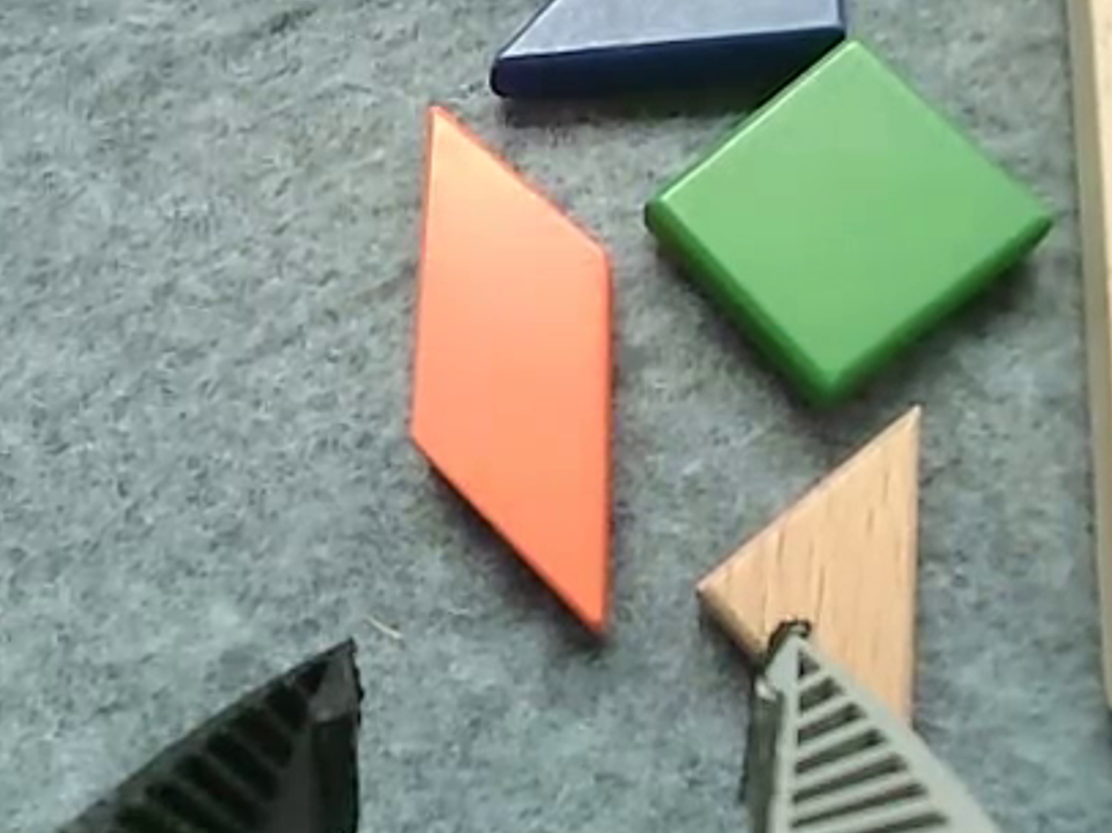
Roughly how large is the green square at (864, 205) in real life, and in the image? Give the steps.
True size ≈ 3.6 cm
Edge pixels: (732, 316), (956, 129)
Size in pixels = sqrt((956 - 732)^2 + (316 - 129)^2) = 292 px
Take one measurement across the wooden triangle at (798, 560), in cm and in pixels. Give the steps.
True size ≈ 2.1 cm
Edge pixels: (728, 558), (917, 564)
Size in pixels = sqrt((917 - 728)^2 + (564 - 558)^2) = 189 px
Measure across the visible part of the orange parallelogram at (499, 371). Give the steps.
True size ≈ 2.6 cm
Edge pixels: (413, 371), (613, 371)
Size in pixels = 613 - 413 = 200 px
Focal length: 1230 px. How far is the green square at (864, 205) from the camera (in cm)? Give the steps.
Distance from the camera = focal length * true size / size in pixels = 1230 * 3.6 / 292 = 15.2 cm
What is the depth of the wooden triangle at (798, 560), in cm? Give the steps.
Distance from the camera = focal length * true size / size in pixels = 1230 * 2.1 / 189 = 13.7 cm
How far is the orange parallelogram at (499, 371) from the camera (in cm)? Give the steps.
Distance from the camera = focal length * true size / size in pixels = 1230 * 2.6 / 200 = 16.0 cm
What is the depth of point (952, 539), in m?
0.153
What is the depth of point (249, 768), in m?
0.109
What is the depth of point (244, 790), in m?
0.104
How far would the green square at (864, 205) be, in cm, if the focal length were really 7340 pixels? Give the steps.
Distance from the camera = focal length * true size / size in pixels = 7340 * 3.6 / 292 = 90.5 cm
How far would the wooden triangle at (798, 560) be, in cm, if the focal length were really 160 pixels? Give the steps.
Distance from the camera = focal length * true size / size in pixels = 160 * 2.1 / 189 = 1.8 cm
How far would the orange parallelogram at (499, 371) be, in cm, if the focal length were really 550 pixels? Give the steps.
Distance from the camera = focal length * true size / size in pixels = 550 * 2.6 / 200 = 7.2 cm
